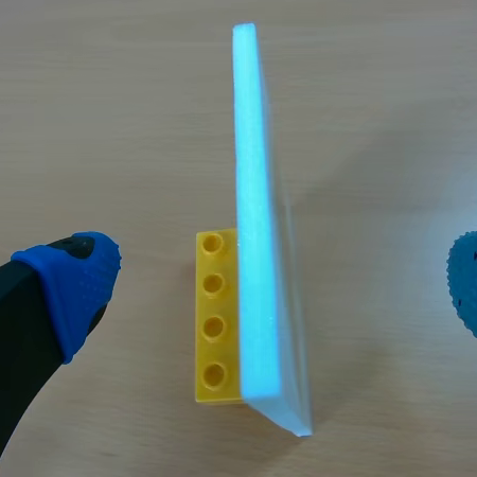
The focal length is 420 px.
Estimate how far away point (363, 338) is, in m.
0.161
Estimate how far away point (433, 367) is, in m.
0.153
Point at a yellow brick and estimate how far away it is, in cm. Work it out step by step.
Pixel: (216, 290)
Endpoints: (213, 232), (219, 403)
Size in pixels = √((219 - 213)² + (403 - 232)²) = 171 px
Physical size ≈ 5.8 cm
Distance = focal length × physical size / size in pixels = 420 × 5.8 / 171 = 14.2 cm
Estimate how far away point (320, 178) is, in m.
0.194
